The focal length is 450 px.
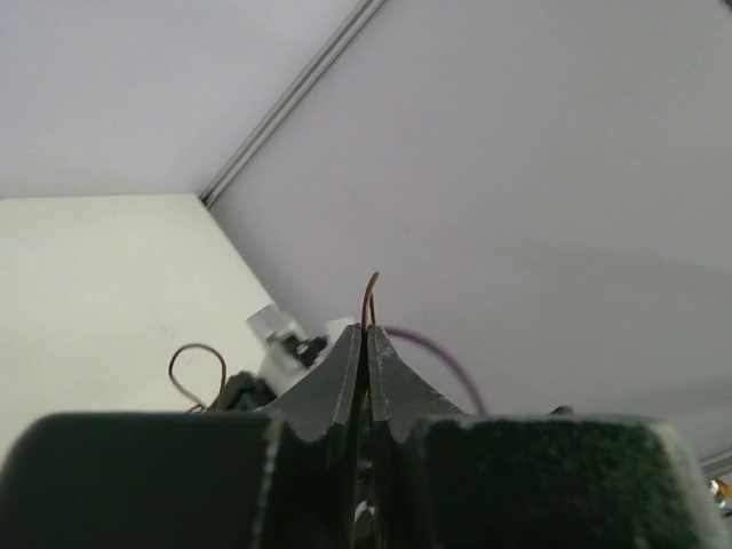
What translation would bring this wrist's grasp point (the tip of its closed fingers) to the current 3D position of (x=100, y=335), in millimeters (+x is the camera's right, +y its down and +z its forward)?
(-391, 62, 501)

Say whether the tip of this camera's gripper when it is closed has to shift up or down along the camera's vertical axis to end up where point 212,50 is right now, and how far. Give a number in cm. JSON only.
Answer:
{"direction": "up", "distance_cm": 38.0}

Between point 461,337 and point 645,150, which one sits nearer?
point 645,150

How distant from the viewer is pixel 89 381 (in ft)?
1.970

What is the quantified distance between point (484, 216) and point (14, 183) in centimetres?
76.6

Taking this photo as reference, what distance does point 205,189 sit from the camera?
1048 millimetres

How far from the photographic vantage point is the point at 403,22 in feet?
2.697

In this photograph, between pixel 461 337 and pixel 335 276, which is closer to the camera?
pixel 461 337

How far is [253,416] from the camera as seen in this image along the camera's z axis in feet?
0.113

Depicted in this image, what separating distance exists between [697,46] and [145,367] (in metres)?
0.955

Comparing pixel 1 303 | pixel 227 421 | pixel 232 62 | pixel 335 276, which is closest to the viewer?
pixel 227 421

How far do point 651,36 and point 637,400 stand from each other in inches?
23.86

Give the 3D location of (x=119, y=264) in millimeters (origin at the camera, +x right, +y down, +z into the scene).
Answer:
(-419, -28, 750)

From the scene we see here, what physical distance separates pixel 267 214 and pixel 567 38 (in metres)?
0.680

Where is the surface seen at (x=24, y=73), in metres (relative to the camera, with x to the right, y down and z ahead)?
(-0.413, -0.250, 0.534)

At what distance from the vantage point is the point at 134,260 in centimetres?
77.9

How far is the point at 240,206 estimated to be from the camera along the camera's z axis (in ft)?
3.450

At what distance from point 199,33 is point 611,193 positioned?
2.287 ft

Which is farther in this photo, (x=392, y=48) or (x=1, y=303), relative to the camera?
(x=392, y=48)

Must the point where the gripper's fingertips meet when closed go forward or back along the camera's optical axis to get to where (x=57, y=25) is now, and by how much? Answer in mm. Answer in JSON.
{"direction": "forward", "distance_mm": 362}

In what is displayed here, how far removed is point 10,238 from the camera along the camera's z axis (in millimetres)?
639

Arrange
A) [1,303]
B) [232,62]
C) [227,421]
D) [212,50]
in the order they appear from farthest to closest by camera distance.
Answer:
[232,62]
[212,50]
[1,303]
[227,421]

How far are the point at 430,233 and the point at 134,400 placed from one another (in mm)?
584

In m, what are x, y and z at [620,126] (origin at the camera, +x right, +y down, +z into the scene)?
(0.409, -0.252, 0.721)

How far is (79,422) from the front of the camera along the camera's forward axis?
34 mm

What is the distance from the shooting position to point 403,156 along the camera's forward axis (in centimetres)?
87.6

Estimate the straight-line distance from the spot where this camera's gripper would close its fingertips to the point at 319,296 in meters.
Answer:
0.875
